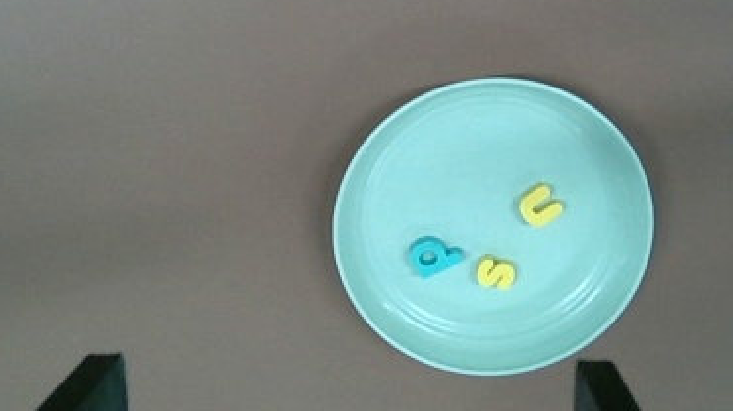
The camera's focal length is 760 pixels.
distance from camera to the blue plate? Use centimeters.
around 48.0 cm
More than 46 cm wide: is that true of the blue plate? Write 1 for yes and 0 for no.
0
